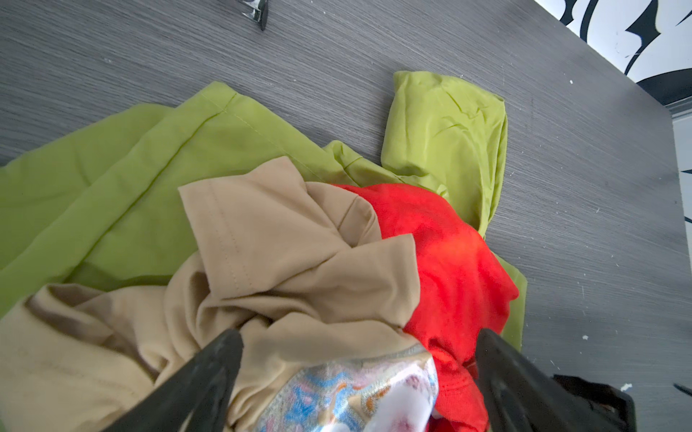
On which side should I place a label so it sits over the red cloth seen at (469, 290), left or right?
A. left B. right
B
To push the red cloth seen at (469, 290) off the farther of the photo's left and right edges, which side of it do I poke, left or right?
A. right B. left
A
